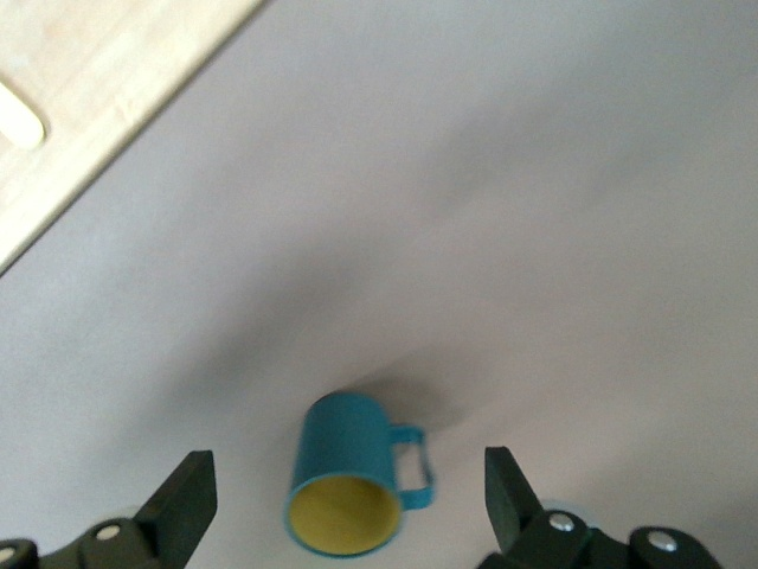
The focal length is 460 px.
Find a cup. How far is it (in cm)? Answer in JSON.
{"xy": [333, 524], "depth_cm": 33.4}
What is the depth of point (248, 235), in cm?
32.9
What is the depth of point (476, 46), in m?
0.296
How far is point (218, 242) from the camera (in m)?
0.329
